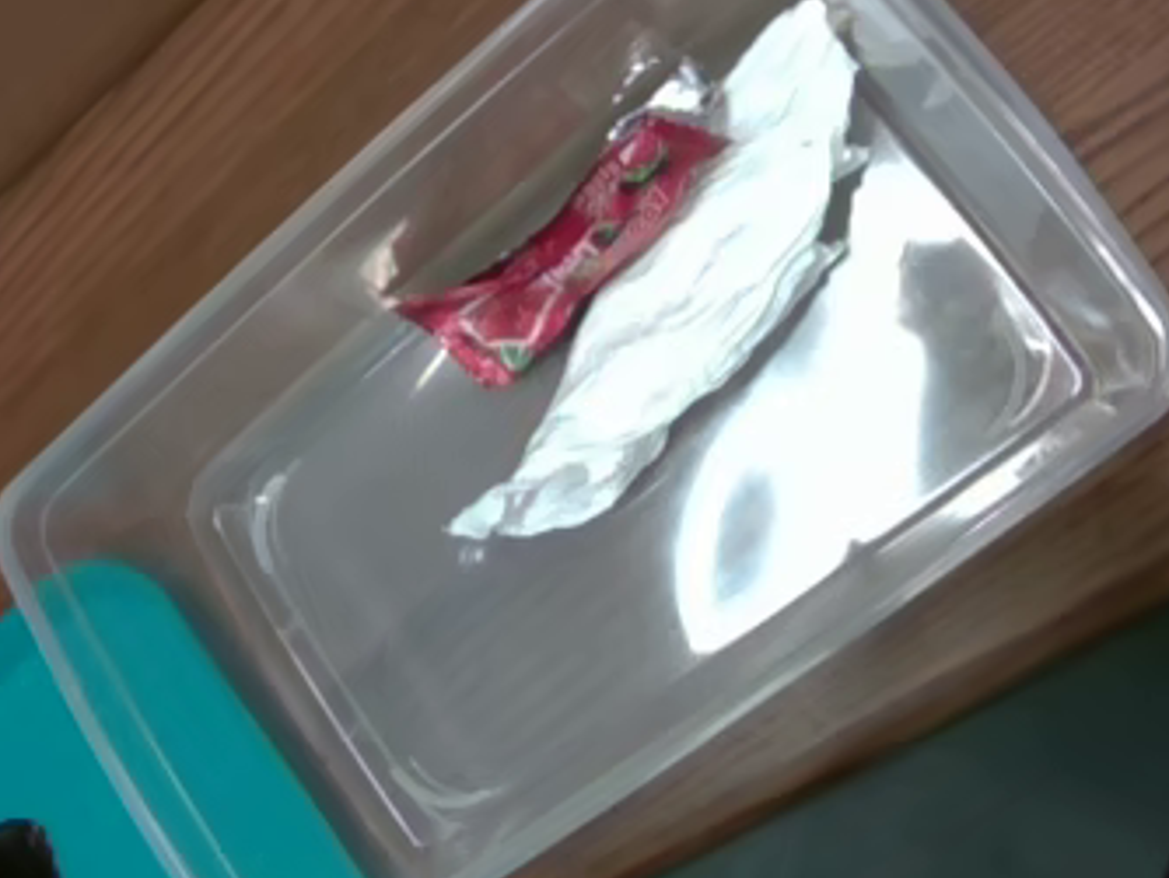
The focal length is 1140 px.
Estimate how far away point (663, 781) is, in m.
0.41
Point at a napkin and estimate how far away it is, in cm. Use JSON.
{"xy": [684, 288], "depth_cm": 36.1}
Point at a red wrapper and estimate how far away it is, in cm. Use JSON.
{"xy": [540, 264], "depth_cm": 38.0}
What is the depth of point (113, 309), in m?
0.48
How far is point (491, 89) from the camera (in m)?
0.33
